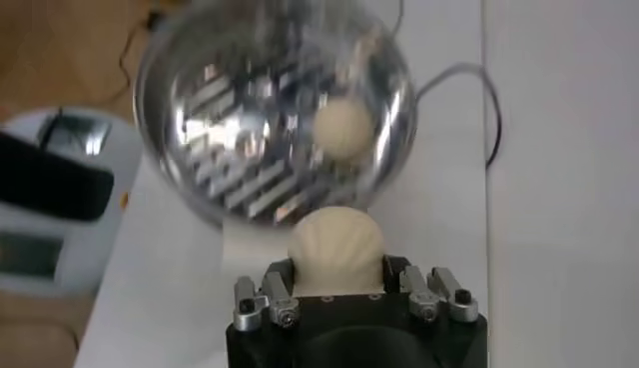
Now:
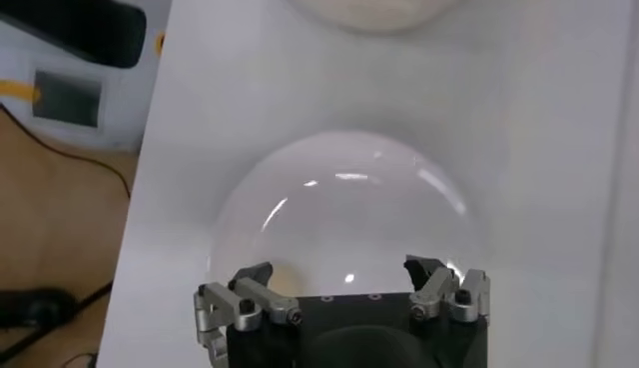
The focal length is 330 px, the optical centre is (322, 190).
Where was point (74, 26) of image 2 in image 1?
[45, 196]
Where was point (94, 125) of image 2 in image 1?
[51, 276]
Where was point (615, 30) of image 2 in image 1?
[471, 223]
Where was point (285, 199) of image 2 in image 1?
out of view
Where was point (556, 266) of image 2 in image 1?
out of view
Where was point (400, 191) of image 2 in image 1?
out of view
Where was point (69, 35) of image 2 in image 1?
[39, 203]
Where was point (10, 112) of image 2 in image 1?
out of view
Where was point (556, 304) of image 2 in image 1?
out of view
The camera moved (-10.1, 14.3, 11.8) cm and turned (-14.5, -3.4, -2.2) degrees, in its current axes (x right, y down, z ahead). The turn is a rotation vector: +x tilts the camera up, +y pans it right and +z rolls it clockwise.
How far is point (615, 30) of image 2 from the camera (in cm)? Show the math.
Same point in image 1: (471, 223)
Lens distortion: small
With the camera's turn undone = (471, 223) rotated by (14.5, 3.4, 2.2) degrees = (496, 145)
Shift in x = 496 - 615 = -119 px
Pixels from centre = 496 - 322 = 174 px
Depth = (focal length × move right - pixels from centre × move ahead) / shift = (330 × (-10.1) - 174 × 11.8) / (-119) = (-3333 - 2053.2) / (-119) = -5386.2 / (-119) = 45.3 cm
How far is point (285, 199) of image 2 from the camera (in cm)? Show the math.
Same point in image 1: out of view, so can't triangulate
Depth by eye ≈ 38.5 cm
